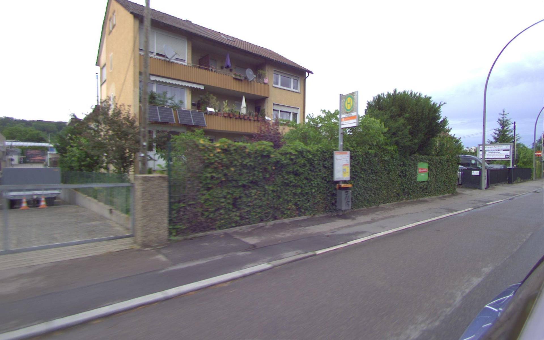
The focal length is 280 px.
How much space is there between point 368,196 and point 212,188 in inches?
234

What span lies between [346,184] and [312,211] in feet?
3.98

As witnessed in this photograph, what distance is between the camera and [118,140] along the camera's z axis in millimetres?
12503

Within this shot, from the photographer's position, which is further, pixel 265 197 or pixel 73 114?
pixel 73 114

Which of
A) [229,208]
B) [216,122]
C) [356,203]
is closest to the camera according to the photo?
[229,208]

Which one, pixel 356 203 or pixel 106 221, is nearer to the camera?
pixel 106 221

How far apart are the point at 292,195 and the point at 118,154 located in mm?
9654

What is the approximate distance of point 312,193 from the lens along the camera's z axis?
793 centimetres

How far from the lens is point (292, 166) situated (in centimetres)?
733

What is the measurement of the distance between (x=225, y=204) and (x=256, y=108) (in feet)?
57.3

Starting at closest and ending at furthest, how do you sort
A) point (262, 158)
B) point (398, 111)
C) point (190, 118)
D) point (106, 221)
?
1. point (262, 158)
2. point (106, 221)
3. point (398, 111)
4. point (190, 118)

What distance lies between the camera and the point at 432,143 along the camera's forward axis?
43.0 feet

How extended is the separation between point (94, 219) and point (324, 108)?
918 centimetres

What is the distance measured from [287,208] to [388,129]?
6.15m

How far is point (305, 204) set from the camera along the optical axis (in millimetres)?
7705

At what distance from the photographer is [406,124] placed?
11.7 meters

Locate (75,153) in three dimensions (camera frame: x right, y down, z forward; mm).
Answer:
(-13004, -870, 18988)

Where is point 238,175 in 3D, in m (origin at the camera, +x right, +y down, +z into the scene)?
(-0.67, 0.19, 6.38)

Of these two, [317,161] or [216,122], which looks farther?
[216,122]

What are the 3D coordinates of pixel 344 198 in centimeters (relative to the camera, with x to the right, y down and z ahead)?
(216, 86, 798)

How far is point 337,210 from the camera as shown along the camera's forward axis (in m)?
8.58

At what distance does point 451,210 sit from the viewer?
386 inches

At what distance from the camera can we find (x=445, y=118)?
13131 millimetres
